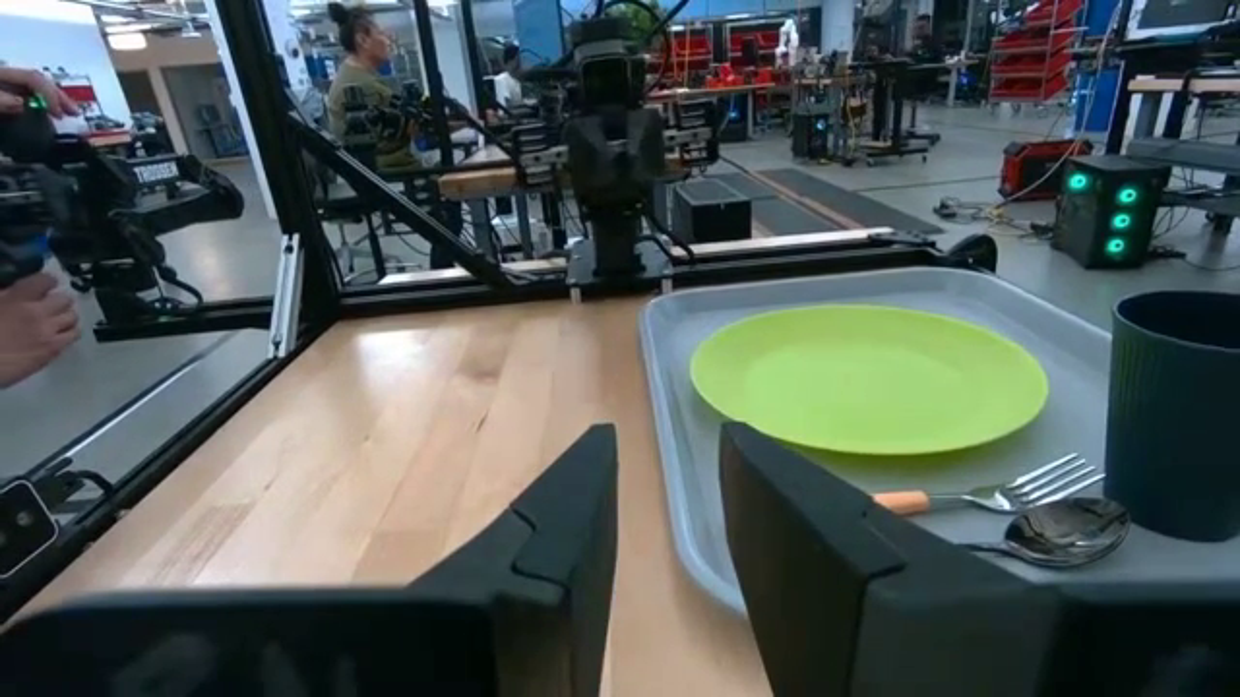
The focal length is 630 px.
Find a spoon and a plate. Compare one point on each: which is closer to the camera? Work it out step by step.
Spoon: pixel (1066, 533), depth ≈ 29.6 cm
Plate: pixel (849, 378), depth ≈ 48.5 cm
Depths: 29.6 < 48.5
Closer: spoon
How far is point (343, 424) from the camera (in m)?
0.496
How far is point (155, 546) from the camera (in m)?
0.365
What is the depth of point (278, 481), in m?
0.427
